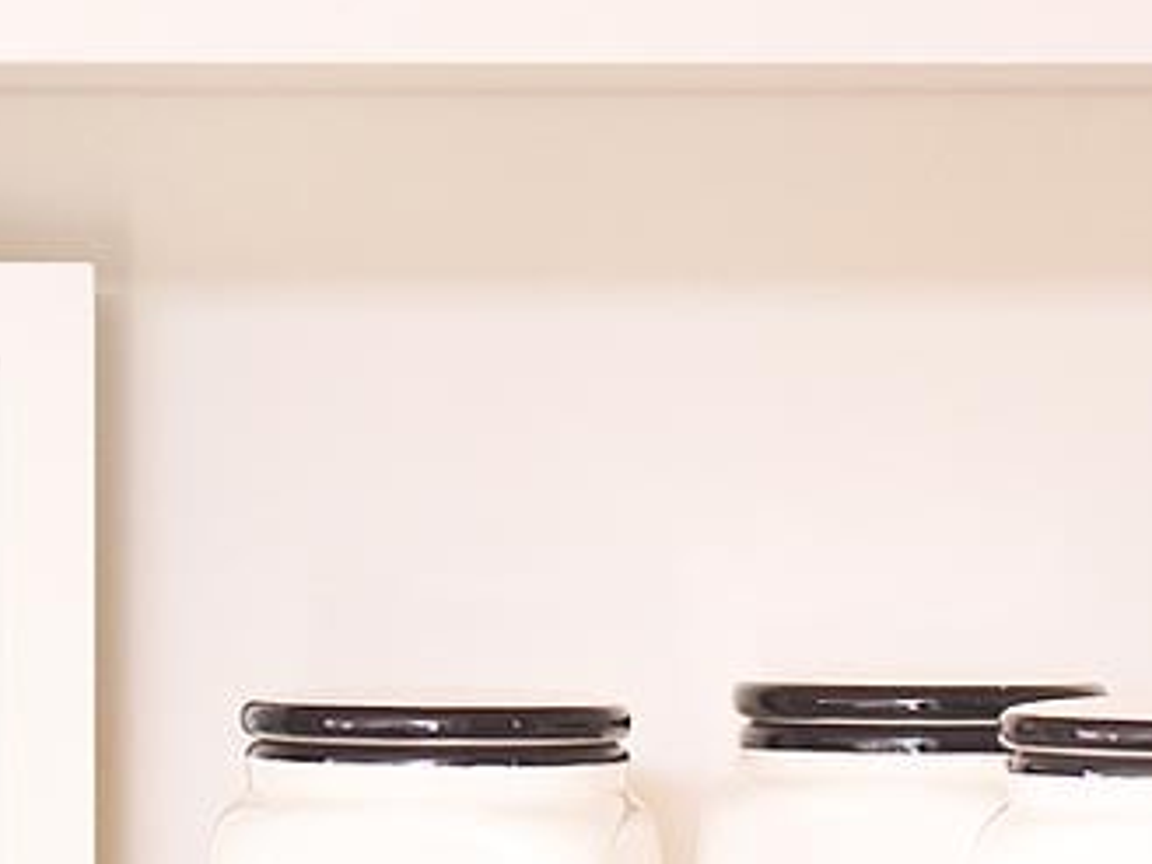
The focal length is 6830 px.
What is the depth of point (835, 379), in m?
1.460
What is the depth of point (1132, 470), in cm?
145.8
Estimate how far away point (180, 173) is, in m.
1.462
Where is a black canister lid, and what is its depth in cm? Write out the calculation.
Location: (435, 732)
Edge pixels: (243, 732), (625, 732)
Apparent size = 625 - 243 = 382 px
Real size ≈ 7.5 cm
Distance from the camera = focal length * real size / apparent size = 6830 * 7.5 / 382 = 134.1 cm
